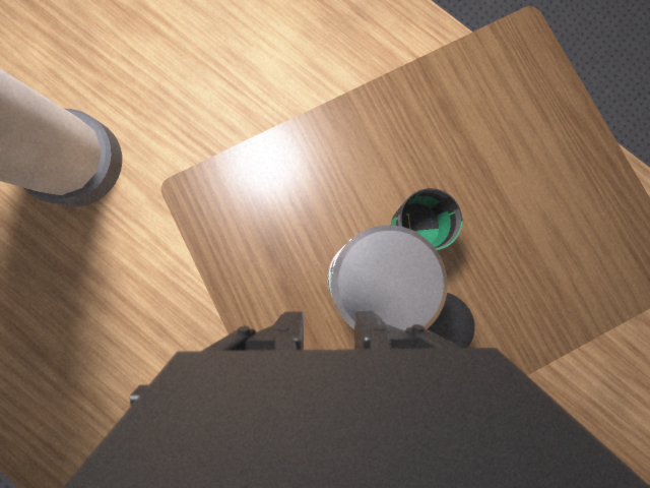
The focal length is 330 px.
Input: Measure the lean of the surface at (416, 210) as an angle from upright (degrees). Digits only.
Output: 90
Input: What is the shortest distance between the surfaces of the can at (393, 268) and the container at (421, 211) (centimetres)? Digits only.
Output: 0.6
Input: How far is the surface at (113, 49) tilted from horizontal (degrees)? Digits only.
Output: 0
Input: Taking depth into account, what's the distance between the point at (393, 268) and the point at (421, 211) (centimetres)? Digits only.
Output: 12.6
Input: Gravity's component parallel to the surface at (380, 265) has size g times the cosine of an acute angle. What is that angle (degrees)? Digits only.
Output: 90
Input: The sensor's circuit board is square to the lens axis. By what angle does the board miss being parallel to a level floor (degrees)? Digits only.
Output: 5
